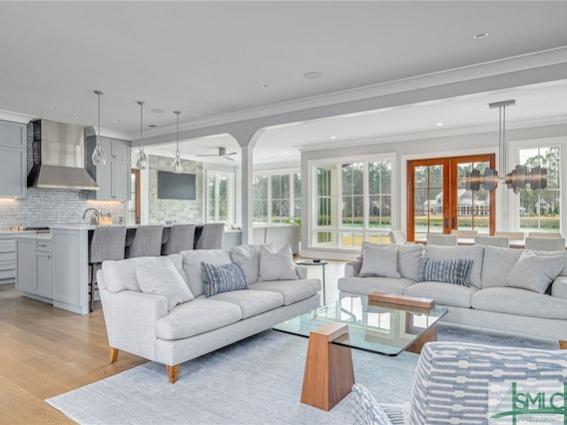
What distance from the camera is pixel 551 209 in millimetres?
7407

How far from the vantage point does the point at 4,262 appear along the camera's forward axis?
21.1 feet

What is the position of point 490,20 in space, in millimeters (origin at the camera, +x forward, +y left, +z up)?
(3429, -1738, 1615)

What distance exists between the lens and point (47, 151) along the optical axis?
706 cm

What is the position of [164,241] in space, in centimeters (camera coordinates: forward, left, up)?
(572, 171, -42)

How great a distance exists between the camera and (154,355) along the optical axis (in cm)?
283

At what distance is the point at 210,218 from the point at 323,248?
12.5 feet

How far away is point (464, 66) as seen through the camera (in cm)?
450

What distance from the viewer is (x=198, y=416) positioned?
2316 millimetres

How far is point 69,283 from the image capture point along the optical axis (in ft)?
15.7

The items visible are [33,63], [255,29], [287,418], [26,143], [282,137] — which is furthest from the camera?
[282,137]

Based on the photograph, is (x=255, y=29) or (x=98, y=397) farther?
(x=255, y=29)

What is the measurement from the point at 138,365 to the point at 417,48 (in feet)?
12.6

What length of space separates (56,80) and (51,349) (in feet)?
10.6

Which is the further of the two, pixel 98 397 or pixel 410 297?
pixel 410 297

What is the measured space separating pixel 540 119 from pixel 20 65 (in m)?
7.92

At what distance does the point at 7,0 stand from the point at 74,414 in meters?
3.01

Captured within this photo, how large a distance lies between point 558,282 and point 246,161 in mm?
4395

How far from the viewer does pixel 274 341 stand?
3.63 metres

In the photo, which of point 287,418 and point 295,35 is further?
point 295,35

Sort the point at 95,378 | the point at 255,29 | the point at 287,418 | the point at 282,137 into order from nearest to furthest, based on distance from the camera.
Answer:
the point at 287,418, the point at 95,378, the point at 255,29, the point at 282,137

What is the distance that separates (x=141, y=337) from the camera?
2.91 meters

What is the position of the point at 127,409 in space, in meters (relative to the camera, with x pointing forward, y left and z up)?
(2.39, 0.94, -1.19)
